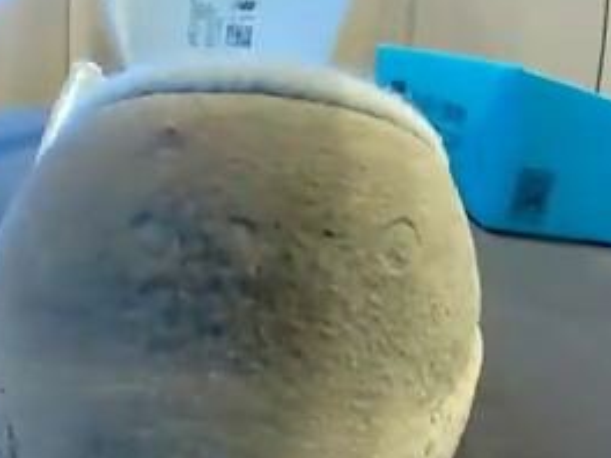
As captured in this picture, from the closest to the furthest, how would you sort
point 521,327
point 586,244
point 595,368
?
point 595,368 → point 521,327 → point 586,244

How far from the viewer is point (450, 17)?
68.54 inches

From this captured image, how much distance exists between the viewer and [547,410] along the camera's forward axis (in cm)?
19.2

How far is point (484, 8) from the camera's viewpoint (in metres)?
1.699

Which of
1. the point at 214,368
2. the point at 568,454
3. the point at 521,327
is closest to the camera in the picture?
the point at 214,368

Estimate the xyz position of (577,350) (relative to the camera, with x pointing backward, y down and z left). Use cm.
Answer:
(-24.4, 6.2, -15.9)

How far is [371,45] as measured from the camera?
174.2 centimetres

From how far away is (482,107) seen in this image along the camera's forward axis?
0.412 meters

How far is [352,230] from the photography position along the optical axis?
0.187ft

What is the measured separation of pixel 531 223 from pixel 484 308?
17.2 centimetres

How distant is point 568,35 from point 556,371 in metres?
1.933

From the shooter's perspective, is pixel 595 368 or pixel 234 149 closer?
pixel 234 149

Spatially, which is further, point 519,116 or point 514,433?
point 519,116

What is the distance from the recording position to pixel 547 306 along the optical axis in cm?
28.8

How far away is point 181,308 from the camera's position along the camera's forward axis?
5.2 cm

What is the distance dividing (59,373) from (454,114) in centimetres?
46.5

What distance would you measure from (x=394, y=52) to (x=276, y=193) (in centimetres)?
61.5

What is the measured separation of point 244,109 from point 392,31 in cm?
188.8

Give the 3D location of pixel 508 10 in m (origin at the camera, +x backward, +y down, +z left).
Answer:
(-1.681, -0.876, -0.823)

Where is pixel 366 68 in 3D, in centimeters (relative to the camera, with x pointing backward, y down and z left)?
(-177.2, -60.8, -24.4)

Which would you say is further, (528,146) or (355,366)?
(528,146)

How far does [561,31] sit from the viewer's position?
166.3 cm
